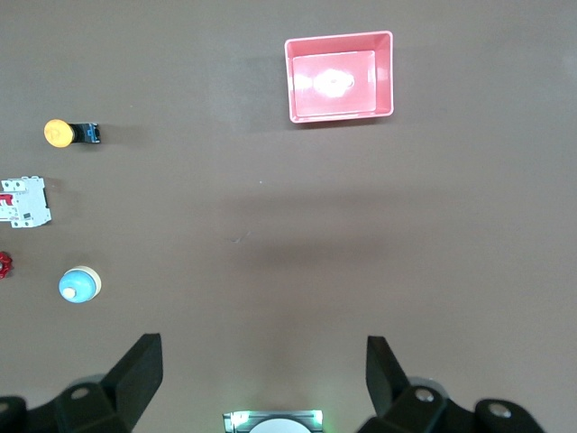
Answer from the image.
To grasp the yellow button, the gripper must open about 40 millimeters.
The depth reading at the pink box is 535 millimeters.
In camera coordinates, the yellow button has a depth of 489 millimeters.
